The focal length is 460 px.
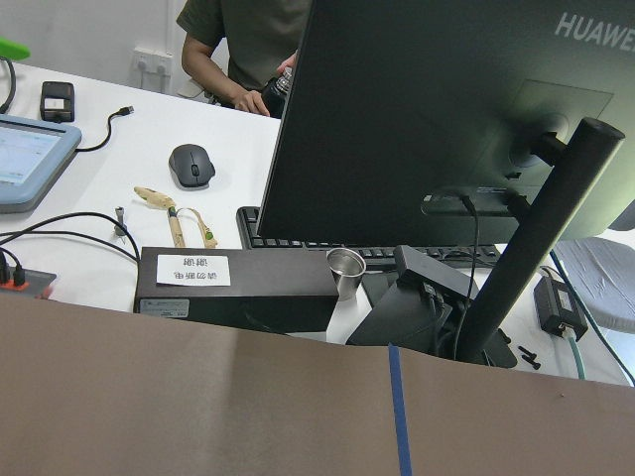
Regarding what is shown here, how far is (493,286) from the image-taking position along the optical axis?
512 millimetres

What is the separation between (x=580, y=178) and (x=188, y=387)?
391 millimetres

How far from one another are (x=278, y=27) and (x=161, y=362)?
1.088 meters

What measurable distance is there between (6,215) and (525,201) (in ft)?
2.188

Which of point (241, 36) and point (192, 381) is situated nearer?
point (192, 381)

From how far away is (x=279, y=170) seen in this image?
43.5 cm

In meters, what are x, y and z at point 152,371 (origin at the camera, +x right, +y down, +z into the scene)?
(-0.137, 0.111, 0.378)

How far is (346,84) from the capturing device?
1.265ft

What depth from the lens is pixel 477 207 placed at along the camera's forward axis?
0.539m

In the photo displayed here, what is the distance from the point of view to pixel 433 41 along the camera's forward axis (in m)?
0.374

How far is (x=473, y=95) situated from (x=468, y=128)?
0.115 ft

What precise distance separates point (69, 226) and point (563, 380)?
0.635 meters

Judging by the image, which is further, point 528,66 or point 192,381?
point 528,66

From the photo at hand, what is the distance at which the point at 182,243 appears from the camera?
648 millimetres

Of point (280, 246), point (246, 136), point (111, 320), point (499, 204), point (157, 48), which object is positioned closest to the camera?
point (111, 320)

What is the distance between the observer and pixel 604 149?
0.400 metres

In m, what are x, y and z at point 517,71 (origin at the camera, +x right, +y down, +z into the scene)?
(0.179, -0.148, 0.412)

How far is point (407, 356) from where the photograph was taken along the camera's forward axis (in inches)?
17.53

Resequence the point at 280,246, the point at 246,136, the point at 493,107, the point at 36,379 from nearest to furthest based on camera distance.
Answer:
1. the point at 36,379
2. the point at 493,107
3. the point at 280,246
4. the point at 246,136

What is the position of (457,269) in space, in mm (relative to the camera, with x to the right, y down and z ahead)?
(226, 53, 745)

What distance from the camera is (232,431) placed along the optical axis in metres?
0.355

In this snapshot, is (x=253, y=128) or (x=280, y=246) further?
(x=253, y=128)

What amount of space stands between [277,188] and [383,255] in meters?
0.305
